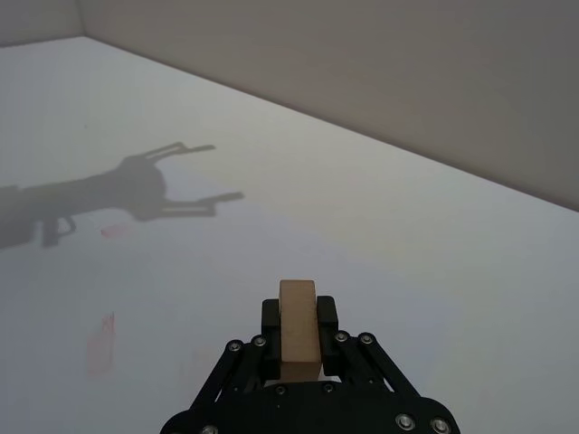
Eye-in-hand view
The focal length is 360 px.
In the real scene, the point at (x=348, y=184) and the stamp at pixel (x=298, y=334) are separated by 19.5 cm, point to point.
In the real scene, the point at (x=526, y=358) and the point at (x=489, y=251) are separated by 8.5 cm, point to point.
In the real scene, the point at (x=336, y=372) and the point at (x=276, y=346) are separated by 2.7 cm, point to point.
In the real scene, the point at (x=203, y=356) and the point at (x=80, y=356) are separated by 6.8 cm, point to point.
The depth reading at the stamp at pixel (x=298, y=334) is 15.4 cm.
